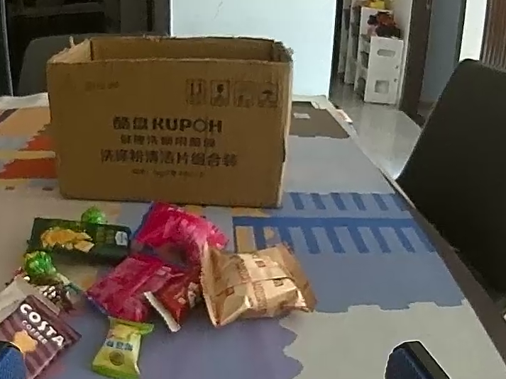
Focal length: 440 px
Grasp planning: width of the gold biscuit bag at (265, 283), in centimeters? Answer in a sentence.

The physical width of the gold biscuit bag at (265, 283) comes out to 5 centimeters.

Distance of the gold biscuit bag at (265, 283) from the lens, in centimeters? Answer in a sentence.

In camera coordinates, the gold biscuit bag at (265, 283) has a depth of 29 centimeters.

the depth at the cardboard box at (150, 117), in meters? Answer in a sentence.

The cardboard box at (150, 117) is at a depth of 0.39 meters.

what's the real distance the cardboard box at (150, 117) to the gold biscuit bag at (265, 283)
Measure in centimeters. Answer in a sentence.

The estimated distance from the gold biscuit bag at (265, 283) to the cardboard box at (150, 117) is 19 centimeters.

